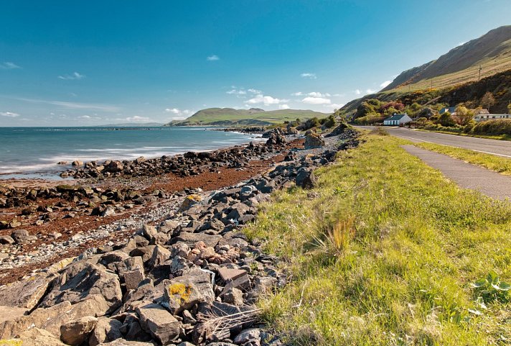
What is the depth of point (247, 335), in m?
2.92
